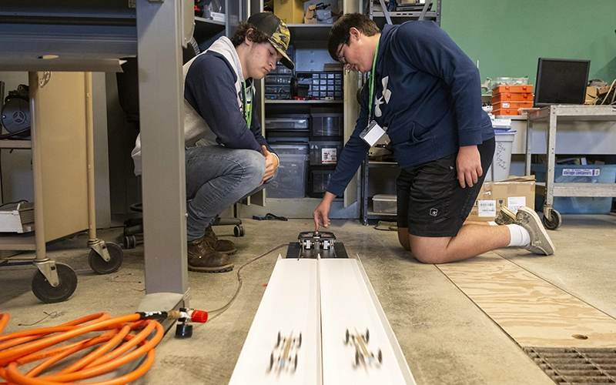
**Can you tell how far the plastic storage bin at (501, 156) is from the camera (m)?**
2.84

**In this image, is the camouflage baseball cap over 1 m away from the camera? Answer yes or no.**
Yes.

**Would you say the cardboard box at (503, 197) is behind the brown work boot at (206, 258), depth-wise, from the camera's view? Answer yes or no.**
Yes.

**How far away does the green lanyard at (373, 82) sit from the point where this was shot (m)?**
2.15

